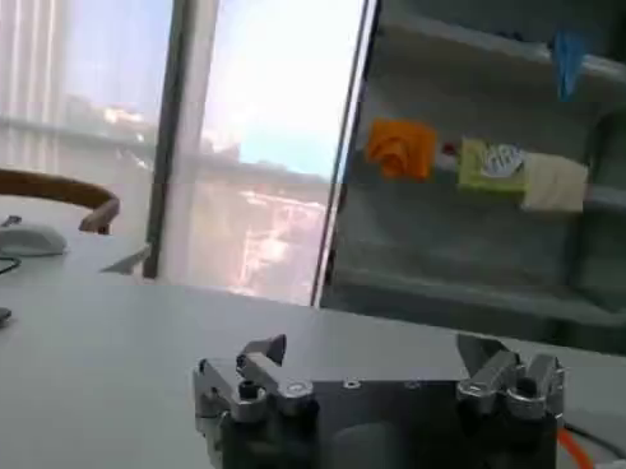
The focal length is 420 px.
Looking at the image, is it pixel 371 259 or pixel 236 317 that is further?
pixel 371 259

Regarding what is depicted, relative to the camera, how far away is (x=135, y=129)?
1780mm

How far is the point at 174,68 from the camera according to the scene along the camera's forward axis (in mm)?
1710

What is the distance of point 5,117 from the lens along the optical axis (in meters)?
1.795

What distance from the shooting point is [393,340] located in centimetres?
56.3

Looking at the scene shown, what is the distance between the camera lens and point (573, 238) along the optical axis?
4.922ft

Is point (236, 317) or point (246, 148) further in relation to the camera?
point (246, 148)

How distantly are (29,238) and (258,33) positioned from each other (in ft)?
4.285

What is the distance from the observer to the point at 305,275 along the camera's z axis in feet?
5.850

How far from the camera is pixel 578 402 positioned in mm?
464

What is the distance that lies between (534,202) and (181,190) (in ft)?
4.380

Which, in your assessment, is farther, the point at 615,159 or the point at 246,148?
the point at 246,148

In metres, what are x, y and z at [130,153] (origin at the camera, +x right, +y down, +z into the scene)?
(-0.742, -0.332, 1.795)

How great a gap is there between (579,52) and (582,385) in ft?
3.334

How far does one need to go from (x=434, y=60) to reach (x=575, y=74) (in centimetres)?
42.9

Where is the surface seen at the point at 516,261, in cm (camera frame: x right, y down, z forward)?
(78.3, 10.5, 154.8)

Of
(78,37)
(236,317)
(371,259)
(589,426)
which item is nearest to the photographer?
(589,426)

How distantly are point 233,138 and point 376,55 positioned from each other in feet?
2.154

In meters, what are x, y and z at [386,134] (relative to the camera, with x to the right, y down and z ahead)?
(0.200, -0.268, 1.120)

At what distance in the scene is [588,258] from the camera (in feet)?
4.690

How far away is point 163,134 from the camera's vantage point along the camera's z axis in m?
1.747

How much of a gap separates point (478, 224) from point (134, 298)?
4.252 feet

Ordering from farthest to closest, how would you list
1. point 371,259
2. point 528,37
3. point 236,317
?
1. point 528,37
2. point 371,259
3. point 236,317
